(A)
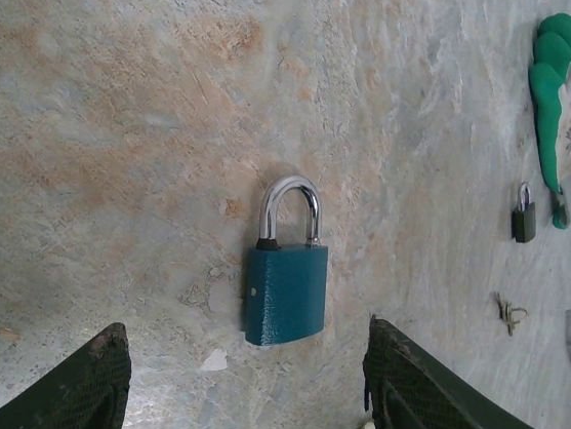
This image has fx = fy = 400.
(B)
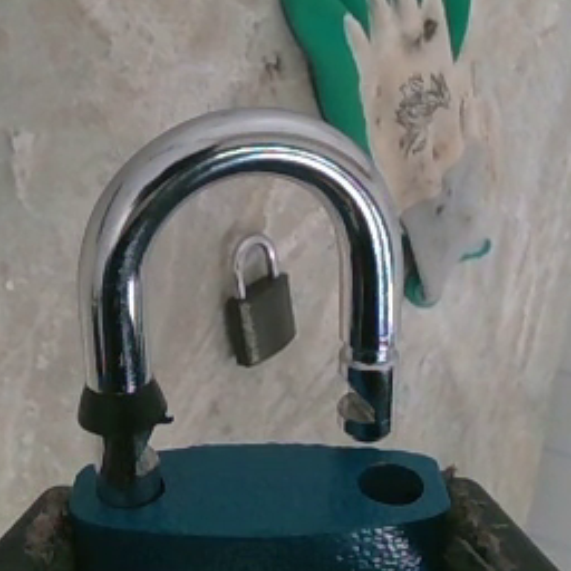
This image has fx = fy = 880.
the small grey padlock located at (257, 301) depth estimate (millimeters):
348
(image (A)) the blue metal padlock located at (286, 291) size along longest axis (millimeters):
62
